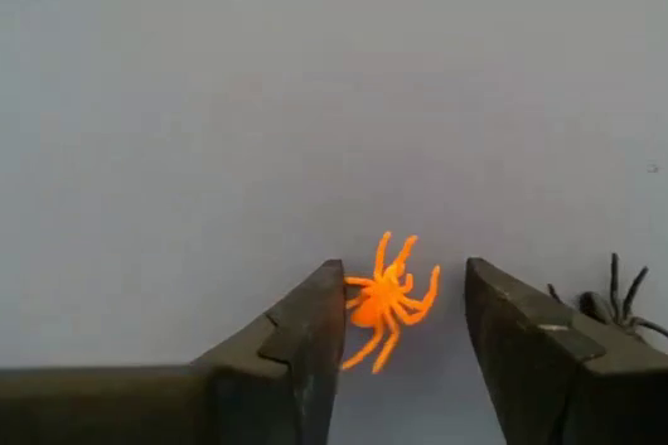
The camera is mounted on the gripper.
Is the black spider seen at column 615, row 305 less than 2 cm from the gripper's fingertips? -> no
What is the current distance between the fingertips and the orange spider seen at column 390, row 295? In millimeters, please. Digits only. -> 10
